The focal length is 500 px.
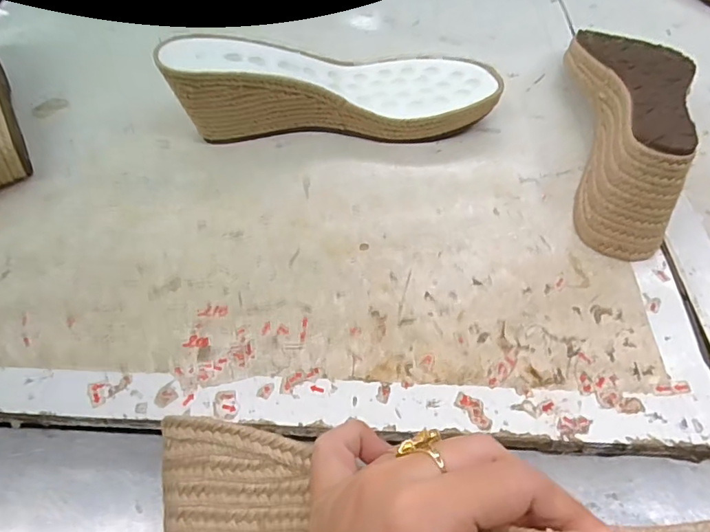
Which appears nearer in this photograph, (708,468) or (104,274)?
(708,468)

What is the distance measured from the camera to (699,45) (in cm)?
48.6

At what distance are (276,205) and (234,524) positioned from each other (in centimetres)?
21.4

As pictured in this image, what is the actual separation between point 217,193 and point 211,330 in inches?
4.70

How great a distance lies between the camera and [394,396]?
0.271 metres

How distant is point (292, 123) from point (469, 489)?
1.057 ft

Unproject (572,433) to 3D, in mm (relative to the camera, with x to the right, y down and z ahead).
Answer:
(112, 86, 259)

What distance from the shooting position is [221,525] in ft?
0.695

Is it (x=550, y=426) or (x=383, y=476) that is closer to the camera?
(x=383, y=476)

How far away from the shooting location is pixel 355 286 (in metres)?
0.315

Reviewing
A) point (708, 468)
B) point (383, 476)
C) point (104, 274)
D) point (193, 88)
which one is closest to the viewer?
point (383, 476)

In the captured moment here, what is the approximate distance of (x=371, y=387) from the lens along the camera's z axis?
275 mm

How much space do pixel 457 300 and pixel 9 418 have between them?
26.0 centimetres

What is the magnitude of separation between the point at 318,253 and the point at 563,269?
0.158 meters

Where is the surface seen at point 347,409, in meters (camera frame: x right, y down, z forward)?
(-0.004, 0.077, 0.267)

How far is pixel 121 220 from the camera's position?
1.168ft

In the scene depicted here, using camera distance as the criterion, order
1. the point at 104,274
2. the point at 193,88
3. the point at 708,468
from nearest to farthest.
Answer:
the point at 708,468
the point at 104,274
the point at 193,88

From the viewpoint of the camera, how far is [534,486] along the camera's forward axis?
6.47 inches

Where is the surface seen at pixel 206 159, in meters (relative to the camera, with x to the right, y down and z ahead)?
(-0.119, -0.085, 0.400)

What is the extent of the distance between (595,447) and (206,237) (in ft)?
0.873

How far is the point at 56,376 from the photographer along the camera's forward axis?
0.285m

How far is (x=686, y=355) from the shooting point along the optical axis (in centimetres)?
28.6

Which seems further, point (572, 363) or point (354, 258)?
point (354, 258)
